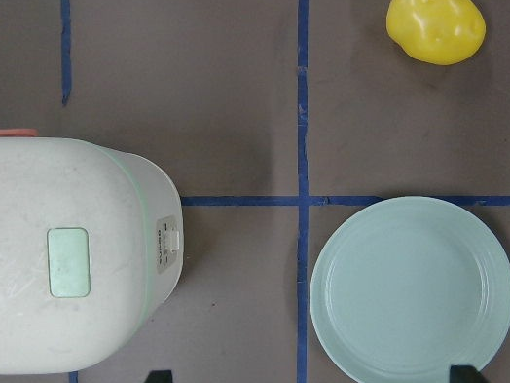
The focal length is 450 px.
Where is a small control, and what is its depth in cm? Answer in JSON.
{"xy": [167, 246], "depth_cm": 37.9}
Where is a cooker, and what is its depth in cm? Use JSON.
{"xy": [50, 262], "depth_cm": 29.0}
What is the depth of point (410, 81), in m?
0.454
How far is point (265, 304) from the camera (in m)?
0.475
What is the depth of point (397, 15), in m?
0.419
